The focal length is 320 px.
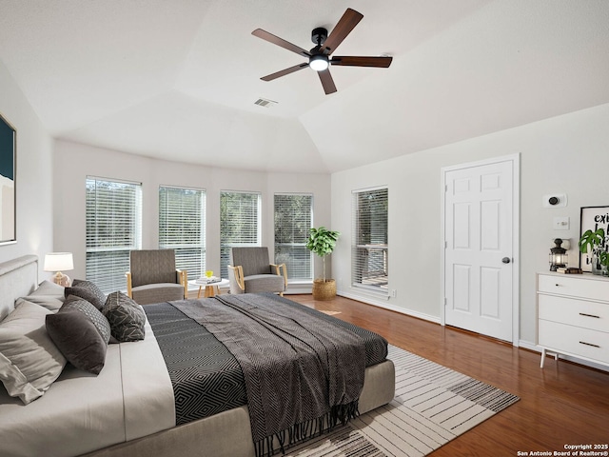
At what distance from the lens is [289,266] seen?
6660mm

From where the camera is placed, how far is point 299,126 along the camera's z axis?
5418 millimetres

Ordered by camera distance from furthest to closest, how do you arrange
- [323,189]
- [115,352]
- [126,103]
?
[323,189] → [126,103] → [115,352]

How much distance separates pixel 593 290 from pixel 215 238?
210 inches

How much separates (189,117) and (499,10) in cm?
391

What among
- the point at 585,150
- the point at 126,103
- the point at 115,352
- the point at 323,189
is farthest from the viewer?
the point at 323,189

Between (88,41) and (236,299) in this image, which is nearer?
(88,41)

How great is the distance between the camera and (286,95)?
4.21 metres

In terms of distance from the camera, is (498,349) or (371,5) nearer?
(371,5)

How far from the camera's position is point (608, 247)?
117 inches

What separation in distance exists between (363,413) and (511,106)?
3.44 meters

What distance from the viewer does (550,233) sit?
342 centimetres

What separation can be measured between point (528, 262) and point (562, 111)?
163 centimetres

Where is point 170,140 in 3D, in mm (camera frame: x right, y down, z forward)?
(-2134, -1405, 5059)

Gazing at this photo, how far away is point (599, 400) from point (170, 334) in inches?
134

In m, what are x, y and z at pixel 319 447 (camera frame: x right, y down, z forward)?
(0.09, 1.37, 1.98)

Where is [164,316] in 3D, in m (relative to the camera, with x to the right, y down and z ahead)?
(-1.28, 0.80, 2.89)

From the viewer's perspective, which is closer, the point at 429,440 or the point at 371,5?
the point at 429,440

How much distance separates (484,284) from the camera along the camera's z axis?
13.2 feet

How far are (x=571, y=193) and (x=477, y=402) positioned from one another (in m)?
2.36

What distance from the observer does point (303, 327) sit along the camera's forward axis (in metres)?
2.54

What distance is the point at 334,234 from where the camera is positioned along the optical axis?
20.4ft

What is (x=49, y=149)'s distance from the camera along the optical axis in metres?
4.04
